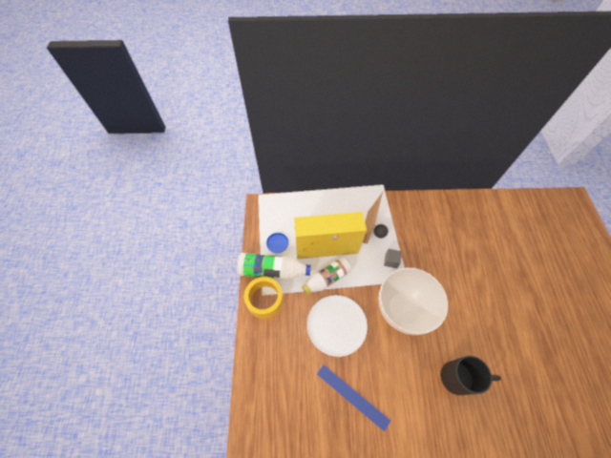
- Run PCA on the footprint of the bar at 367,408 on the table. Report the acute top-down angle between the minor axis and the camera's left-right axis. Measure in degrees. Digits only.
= 51
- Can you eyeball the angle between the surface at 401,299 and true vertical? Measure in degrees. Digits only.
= 89
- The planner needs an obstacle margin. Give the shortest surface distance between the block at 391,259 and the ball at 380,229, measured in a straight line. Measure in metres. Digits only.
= 0.042
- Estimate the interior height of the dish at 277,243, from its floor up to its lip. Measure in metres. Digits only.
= 0.008
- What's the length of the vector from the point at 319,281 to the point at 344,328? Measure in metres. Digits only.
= 0.135
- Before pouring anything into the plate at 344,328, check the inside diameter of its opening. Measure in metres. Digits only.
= 0.150
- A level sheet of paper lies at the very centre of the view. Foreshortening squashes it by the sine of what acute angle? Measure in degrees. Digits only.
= 61
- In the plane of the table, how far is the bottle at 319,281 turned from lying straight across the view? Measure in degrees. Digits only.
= 33
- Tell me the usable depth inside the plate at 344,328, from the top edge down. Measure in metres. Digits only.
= 0.008
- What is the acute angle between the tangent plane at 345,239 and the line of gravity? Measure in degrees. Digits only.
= 0
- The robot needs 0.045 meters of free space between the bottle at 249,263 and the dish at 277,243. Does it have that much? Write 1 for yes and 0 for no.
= 0
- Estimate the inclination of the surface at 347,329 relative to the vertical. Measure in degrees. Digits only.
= 90
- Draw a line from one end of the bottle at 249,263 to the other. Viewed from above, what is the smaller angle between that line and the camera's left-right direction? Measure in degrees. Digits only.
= 6
